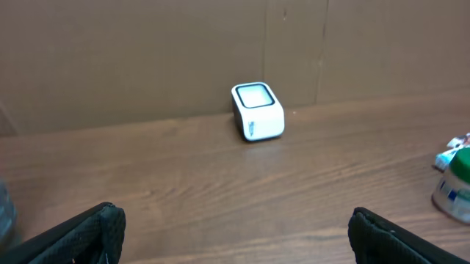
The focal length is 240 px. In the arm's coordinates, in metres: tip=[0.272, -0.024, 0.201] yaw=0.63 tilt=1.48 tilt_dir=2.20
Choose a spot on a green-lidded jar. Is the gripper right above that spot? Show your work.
Green-lidded jar: at (451, 195)
Going straight down, the gripper lands: below the image
Offset right in the image ≈ 0.286 m
Offset up in the image ≈ 0.164 m
Image right, in the arm's axes = (cos(yaw), sin(yaw)) = (cos(0.63), sin(0.63)) = (0.808, 0.589)
Image up, in the arm's axes = (-sin(yaw), cos(yaw)) = (-0.589, 0.808)
Move = offset right * image right + offset up * image up = 0.286 * (0.808, 0.589) + 0.164 * (-0.589, 0.808) = (0.134, 0.301) m
Target = tip + move = (0.272, -0.024) + (0.134, 0.301) = (0.406, 0.277) m
Distance to move = sqrt(0.134^2 + 0.301^2) = 0.329 m
Lined up (within 0.02 m)? 0.329 >= 0.02, so no
